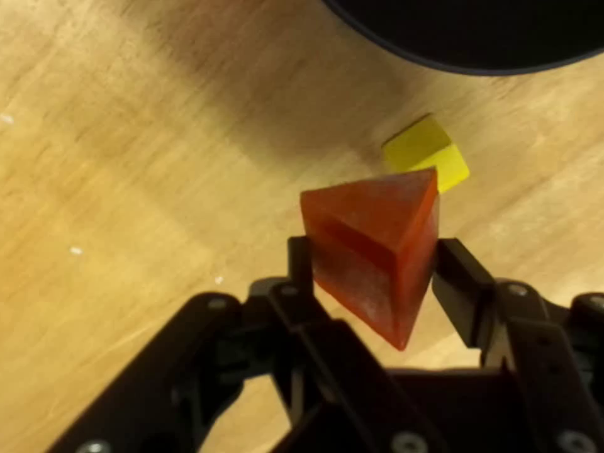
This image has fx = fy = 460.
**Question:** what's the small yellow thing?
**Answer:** a small yellow block

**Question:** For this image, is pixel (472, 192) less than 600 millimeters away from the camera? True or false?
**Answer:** true

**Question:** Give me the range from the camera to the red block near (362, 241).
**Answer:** It's about 136 millimeters away.

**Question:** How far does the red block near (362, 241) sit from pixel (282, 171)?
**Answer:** Approximately 102 millimeters.

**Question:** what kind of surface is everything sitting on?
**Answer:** it looks like a light brown wooden surface.

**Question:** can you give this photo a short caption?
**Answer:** robot gripper holding a reddish-orange block

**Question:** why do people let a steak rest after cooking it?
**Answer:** resting helps the meat hold on to its juices when you cut it.

